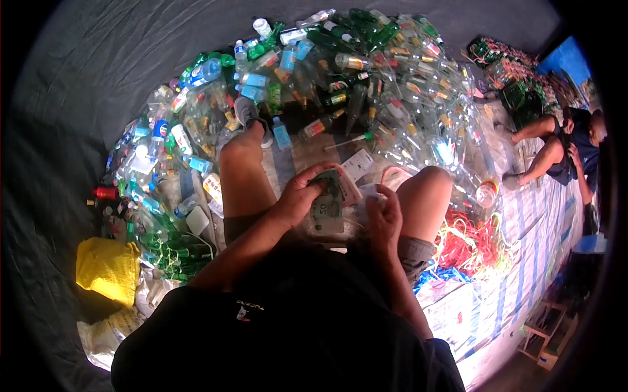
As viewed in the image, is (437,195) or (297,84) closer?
(437,195)

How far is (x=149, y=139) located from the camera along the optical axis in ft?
2.635

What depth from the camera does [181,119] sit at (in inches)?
35.88

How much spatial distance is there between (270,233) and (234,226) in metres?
0.123

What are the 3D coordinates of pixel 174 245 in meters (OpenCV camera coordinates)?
(-0.541, 0.240, 0.682)

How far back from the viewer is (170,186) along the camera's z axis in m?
0.920

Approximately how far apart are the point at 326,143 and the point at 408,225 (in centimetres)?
61.1

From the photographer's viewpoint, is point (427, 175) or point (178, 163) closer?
point (427, 175)

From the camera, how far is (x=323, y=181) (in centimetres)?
40.4

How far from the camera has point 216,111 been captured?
95.3 centimetres

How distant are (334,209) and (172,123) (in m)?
1.026

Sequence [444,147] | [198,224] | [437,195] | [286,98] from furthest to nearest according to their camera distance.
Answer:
[286,98], [198,224], [444,147], [437,195]

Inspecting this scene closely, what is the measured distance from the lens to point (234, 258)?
0.353m

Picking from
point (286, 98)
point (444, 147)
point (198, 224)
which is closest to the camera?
point (444, 147)

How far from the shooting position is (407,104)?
84.1 cm

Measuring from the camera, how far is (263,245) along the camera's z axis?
1.238ft

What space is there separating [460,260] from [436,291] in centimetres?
19.7

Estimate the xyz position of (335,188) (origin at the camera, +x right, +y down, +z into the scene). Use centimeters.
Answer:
(6.0, 0.0, 39.5)

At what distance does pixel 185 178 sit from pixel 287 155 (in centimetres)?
55.5

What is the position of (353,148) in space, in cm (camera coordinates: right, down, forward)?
(22.7, -18.8, 92.7)

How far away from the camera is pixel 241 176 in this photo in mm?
436

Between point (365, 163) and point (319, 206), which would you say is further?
point (365, 163)

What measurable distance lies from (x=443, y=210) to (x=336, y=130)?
0.652 meters
